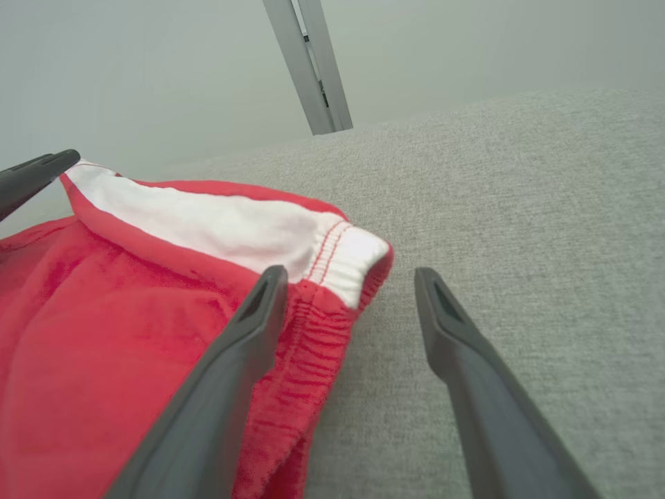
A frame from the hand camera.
As for the surface at (582, 118) and the surface at (436, 473), the farther away is the surface at (582, 118).
distance from the surface at (411, 242) to the surface at (381, 332) is roughly 1.9 inches
The camera is separated from the surface at (411, 242) by 6.1 inches.
Between the surface at (661, 353) and the surface at (409, 26), the more distant from the lens is the surface at (409, 26).
Relative to the surface at (450, 362), the surface at (381, 332) is further back by 2.0 inches.
Going straight from the surface at (436, 473) to the surface at (661, 353) covers 2.9 inches.
